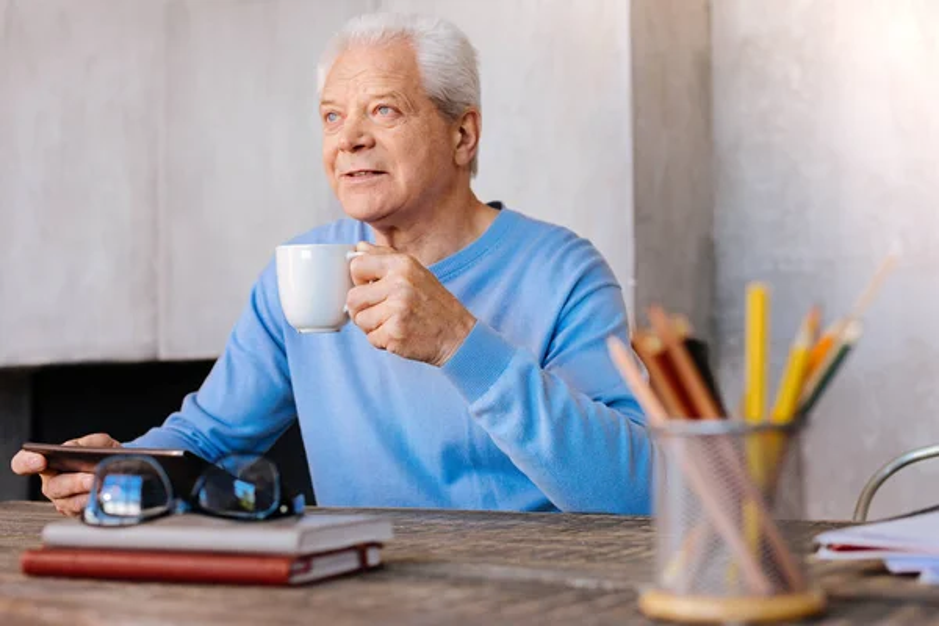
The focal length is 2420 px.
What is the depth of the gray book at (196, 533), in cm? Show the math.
Edges: (41, 533), (392, 533)
Real size ≈ 26.3 cm
Size in the image = 392 − 41 = 351 px
Distance = focal length × real size ÷ size in the image = 2420 × 26.3 ÷ 351 = 181.3 cm
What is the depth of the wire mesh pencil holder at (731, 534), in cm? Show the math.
Edges: (728, 420), (728, 623)
Real size ≈ 13.6 cm
Size in the image = 623 − 420 = 203 px
Distance = focal length × real size ÷ size in the image = 2420 × 13.6 ÷ 203 = 162.1 cm
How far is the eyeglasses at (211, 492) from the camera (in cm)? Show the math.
Edges: (85, 507), (303, 497)
Real size ≈ 16.8 cm
Size in the image = √((303 − 85)² + (507 − 497)²) = 218 px
Distance = focal length × real size ÷ size in the image = 2420 × 16.8 ÷ 218 = 186.5 cm
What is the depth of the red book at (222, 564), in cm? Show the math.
Edges: (20, 566), (379, 564)
Real size ≈ 26.7 cm
Size in the image = √((379 − 20)² + (566 − 564)²) = 359 px
Distance = focal length × real size ÷ size in the image = 2420 × 26.7 ÷ 359 = 180.0 cm
